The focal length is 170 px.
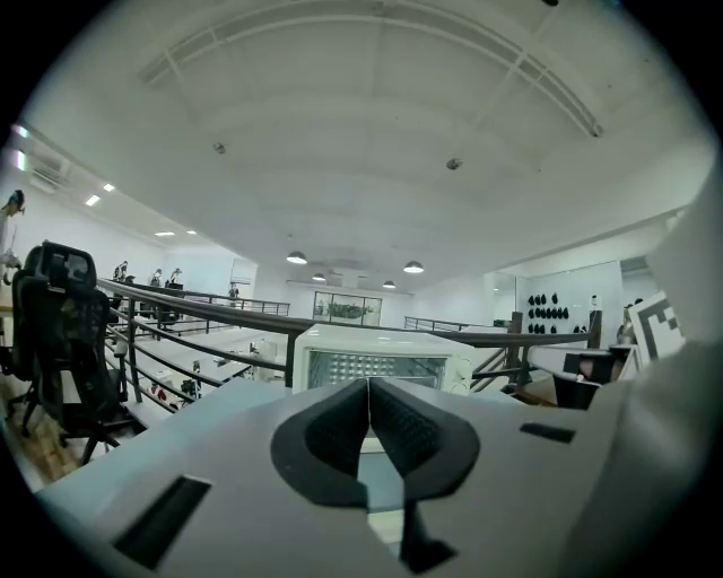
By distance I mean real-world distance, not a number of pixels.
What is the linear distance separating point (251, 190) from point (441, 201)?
156.14 inches

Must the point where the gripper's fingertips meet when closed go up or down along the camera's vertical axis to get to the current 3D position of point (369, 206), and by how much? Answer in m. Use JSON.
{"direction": "up", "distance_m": 2.004}

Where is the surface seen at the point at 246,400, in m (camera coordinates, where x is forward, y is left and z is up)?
(0.422, 0.370, -0.333)

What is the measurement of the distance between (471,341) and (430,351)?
1.912 ft

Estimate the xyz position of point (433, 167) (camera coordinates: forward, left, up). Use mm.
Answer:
(2355, -1137, 2112)

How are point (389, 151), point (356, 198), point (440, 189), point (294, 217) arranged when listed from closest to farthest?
point (389, 151) < point (440, 189) < point (356, 198) < point (294, 217)

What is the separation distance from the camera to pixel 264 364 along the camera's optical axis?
0.692 metres

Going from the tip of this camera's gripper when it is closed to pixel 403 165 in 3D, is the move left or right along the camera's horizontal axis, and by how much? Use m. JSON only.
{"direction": "right", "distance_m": 0.644}

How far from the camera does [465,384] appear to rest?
358 millimetres

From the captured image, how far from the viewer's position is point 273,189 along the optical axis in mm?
2953

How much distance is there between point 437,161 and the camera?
2219 millimetres

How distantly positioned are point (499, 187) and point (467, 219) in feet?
3.591

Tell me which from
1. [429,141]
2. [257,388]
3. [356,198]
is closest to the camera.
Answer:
[257,388]

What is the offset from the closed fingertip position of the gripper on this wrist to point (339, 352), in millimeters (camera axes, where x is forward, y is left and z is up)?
(218, 58, -64)

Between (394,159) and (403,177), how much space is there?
1.361 feet

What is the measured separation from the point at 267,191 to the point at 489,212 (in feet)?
15.087

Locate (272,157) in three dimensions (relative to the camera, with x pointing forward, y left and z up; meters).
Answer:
(2.246, 1.568, 2.336)

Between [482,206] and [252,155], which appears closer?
[252,155]

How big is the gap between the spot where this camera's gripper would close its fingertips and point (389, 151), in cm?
312.1

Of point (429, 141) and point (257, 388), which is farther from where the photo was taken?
point (429, 141)

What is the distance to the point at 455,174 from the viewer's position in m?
2.377

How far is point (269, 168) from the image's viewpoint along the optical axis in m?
2.462

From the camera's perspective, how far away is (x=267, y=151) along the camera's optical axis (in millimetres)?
2117

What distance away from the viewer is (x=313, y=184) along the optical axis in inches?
116.60

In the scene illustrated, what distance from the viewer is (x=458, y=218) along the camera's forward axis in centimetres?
345.2

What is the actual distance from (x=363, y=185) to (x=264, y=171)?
1.887m
